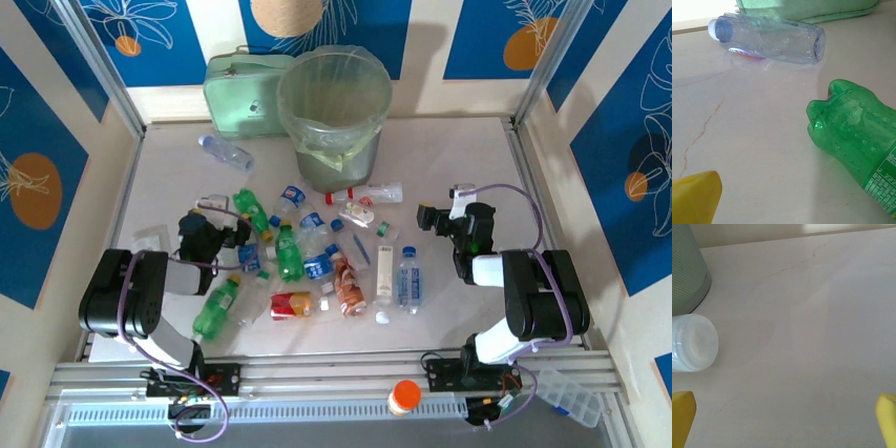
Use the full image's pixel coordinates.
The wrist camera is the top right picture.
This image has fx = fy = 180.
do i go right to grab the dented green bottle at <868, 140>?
Yes
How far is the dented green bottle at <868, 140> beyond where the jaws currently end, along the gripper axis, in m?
0.026 meters
